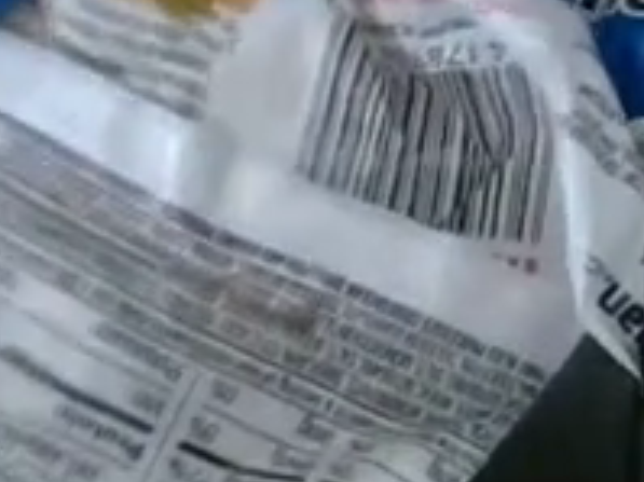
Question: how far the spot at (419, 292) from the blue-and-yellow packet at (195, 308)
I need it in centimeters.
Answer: Best guess: 3.2 cm.

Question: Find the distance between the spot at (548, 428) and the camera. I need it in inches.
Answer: 3.2 in.

